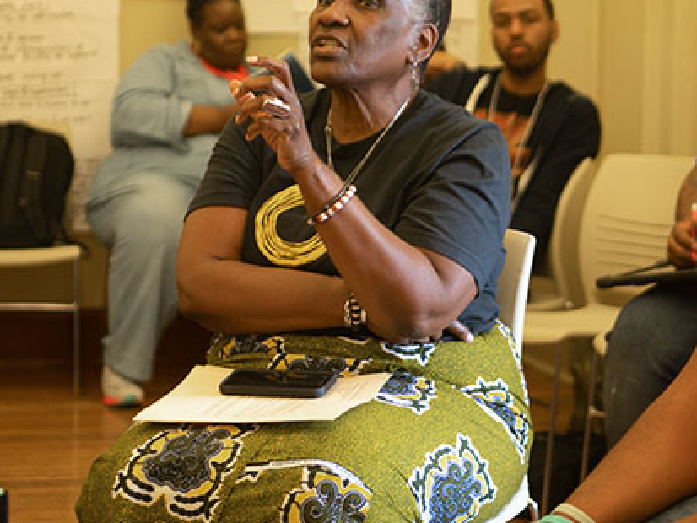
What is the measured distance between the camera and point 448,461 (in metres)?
2.16

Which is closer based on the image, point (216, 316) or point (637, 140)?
point (216, 316)

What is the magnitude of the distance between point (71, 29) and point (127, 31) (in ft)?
0.77

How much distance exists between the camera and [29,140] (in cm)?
566

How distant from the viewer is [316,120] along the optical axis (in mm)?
2610

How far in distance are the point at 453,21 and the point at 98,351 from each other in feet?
6.99

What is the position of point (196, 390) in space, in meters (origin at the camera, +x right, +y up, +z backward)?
(-0.25, -0.22, -2.31)

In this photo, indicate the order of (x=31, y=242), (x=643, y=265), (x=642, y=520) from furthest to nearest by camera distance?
(x=31, y=242) → (x=643, y=265) → (x=642, y=520)

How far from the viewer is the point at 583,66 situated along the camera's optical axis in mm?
6162

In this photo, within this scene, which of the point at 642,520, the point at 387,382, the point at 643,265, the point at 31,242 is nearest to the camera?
the point at 642,520

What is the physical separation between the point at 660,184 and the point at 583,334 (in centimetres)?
60

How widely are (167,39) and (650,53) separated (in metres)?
2.05

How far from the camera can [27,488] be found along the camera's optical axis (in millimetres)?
3980

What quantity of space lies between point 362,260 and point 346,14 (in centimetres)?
54

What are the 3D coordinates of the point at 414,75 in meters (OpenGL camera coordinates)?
(0.12, 0.35, -2.58)

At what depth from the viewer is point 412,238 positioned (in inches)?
88.8

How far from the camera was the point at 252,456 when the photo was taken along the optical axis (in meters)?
2.09

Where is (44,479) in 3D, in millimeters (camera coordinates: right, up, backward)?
(-893, -643, -4074)

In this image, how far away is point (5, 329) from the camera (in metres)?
5.98

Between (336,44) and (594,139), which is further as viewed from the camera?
(594,139)

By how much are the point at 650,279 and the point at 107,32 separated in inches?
131

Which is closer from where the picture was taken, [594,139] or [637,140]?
[594,139]

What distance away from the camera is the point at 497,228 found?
2.37 metres
